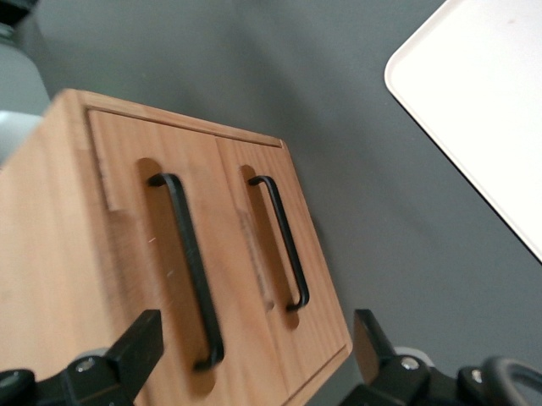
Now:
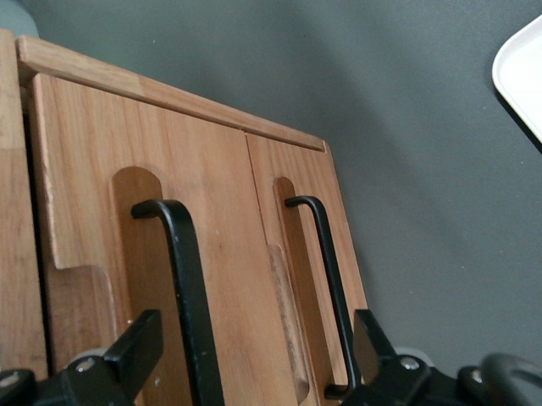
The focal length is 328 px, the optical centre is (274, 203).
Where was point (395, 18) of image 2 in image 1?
[320, 44]
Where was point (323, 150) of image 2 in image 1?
[280, 146]
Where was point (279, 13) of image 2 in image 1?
[238, 46]
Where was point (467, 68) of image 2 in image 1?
[370, 77]
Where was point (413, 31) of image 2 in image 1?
[333, 53]
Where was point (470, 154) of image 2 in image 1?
[379, 137]
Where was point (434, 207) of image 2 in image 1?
[360, 179]
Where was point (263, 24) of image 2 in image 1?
[228, 55]
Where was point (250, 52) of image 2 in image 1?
[219, 77]
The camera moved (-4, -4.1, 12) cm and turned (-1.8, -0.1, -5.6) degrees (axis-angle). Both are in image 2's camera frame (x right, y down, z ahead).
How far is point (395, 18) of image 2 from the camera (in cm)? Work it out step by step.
In image 1: (320, 44)
Lens distortion: small
With the camera's turn undone = (320, 44) rotated by (1.8, 0.1, 5.6) degrees = (337, 36)
Disparity in x = 337 - 395 = -58 px
Pixels from centre = 337 - 274 = 63 px
Depth = (focal length × move right - pixels from centre × move ahead) / disparity = (328 × (-4) - 63 × 12) / (-58) = (-1312 - 756) / (-58) = -2068 / (-58) = 35.7 cm
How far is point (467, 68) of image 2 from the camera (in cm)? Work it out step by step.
In image 1: (370, 77)
Lens distortion: small
With the camera's turn undone = (370, 77) rotated by (1.8, 0.1, 5.6) degrees = (384, 75)
Disparity in x = 384 - 467 = -83 px
Pixels from centre = 384 - 274 = 110 px
Depth = (focal length × move right - pixels from centre × move ahead) / disparity = (328 × (-4) - 110 × 12) / (-83) = (-1312 - 1320) / (-83) = -2632 / (-83) = 31.7 cm
